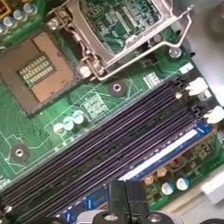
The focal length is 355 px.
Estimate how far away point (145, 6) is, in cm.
22.3
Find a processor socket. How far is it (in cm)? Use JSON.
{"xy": [37, 67], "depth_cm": 22.3}
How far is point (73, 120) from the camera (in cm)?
21.8
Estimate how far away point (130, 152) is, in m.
0.22
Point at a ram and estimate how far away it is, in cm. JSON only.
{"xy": [171, 147], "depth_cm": 20.5}
